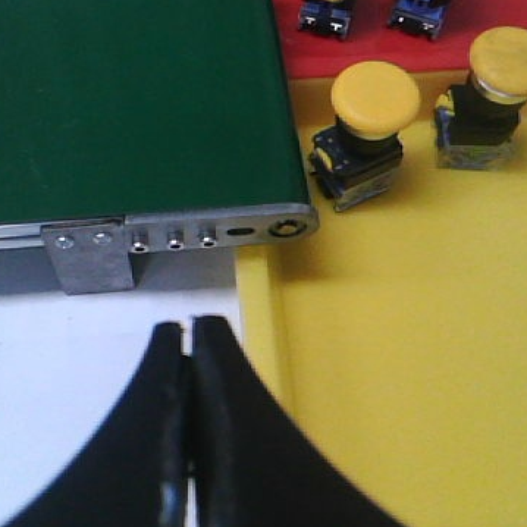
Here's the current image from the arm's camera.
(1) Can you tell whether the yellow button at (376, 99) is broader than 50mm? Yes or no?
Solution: No
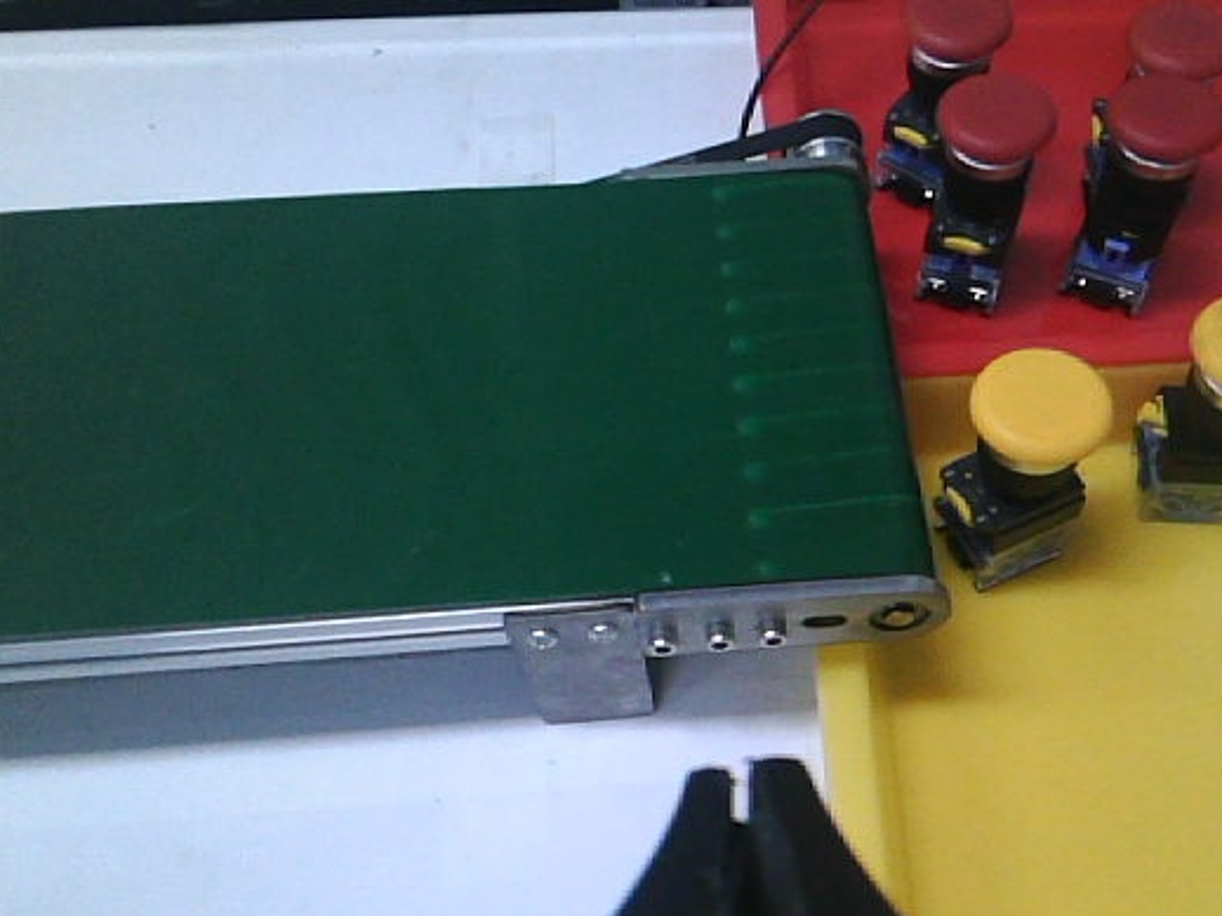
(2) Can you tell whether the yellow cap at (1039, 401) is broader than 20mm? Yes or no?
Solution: Yes
